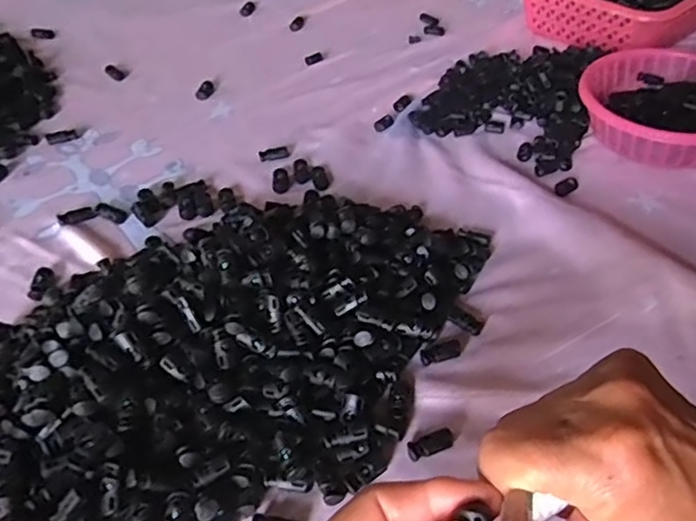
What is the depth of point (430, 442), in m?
0.378
